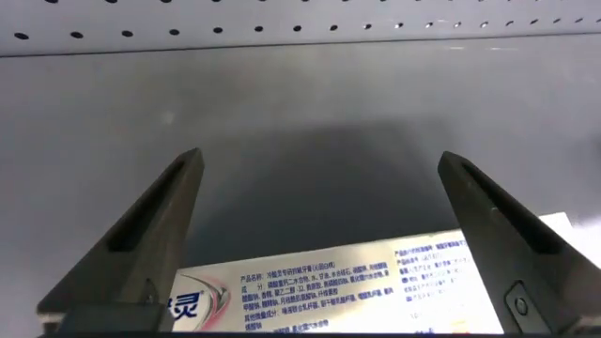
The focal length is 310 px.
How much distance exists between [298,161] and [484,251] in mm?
107

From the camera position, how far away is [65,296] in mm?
66

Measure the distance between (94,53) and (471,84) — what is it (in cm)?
25.0

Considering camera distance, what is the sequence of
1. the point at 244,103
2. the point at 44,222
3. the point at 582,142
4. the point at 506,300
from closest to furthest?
the point at 506,300 < the point at 44,222 < the point at 244,103 < the point at 582,142

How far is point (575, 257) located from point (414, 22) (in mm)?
189

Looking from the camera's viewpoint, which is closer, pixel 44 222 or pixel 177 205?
pixel 177 205

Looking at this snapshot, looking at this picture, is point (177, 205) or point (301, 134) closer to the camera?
point (177, 205)

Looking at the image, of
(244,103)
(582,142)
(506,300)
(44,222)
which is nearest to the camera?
(506,300)

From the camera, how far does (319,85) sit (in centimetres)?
20.1

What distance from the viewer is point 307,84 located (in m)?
0.200

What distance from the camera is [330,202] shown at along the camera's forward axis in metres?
0.175

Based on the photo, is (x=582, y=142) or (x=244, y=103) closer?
(x=244, y=103)

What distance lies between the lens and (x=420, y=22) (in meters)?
0.218

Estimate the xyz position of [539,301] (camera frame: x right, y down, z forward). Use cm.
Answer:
(5.7, 3.0, 7.5)

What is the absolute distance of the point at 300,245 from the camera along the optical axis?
0.539 feet

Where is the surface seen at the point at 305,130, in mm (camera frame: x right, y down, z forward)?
(3, -27, 188)

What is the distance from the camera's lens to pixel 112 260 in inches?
2.93

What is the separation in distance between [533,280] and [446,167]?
0.174 ft

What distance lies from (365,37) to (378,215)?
0.127 metres

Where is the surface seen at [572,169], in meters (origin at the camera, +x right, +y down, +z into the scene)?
(0.191, -0.004, 0.217)

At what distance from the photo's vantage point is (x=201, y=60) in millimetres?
189

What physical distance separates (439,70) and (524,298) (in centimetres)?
18.7

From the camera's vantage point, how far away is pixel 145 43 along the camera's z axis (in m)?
0.182
